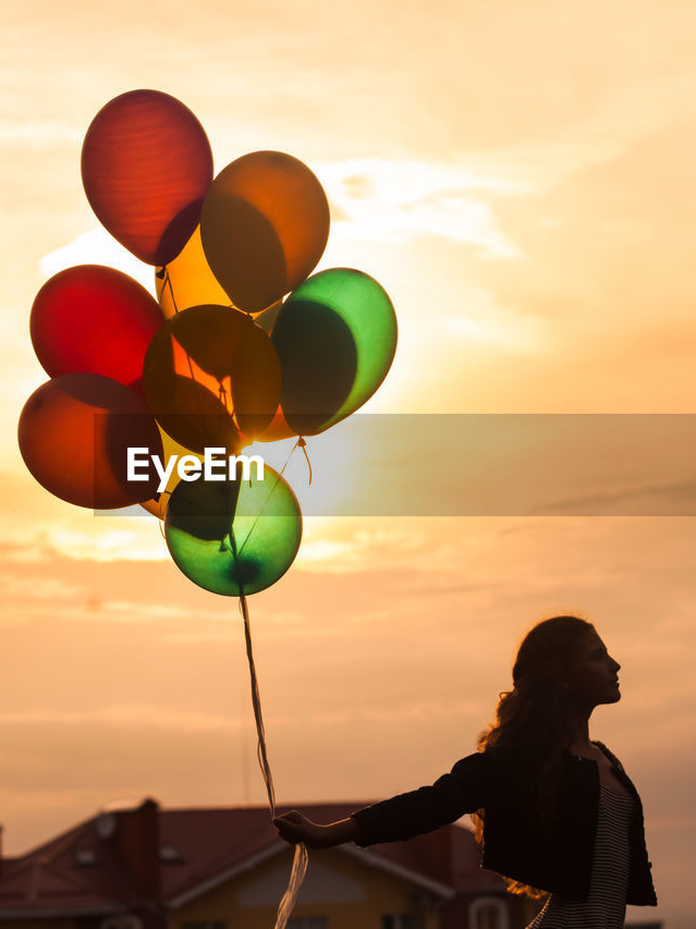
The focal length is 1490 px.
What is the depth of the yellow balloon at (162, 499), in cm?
503.5
